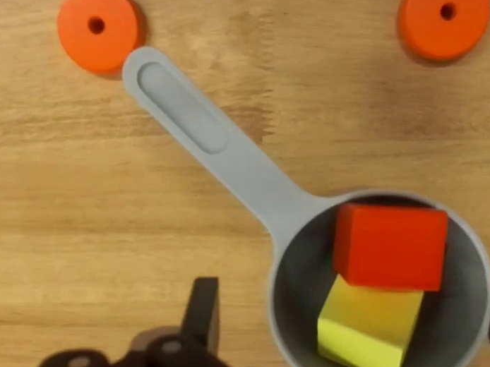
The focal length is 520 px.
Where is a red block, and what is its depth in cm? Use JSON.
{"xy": [388, 236], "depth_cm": 18.7}
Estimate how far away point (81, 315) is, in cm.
26.4
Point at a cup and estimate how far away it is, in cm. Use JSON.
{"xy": [298, 214], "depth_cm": 18.9}
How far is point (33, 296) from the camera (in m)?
0.263
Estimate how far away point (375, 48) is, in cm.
23.1
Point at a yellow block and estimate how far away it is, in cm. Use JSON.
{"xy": [366, 317], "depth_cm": 19.6}
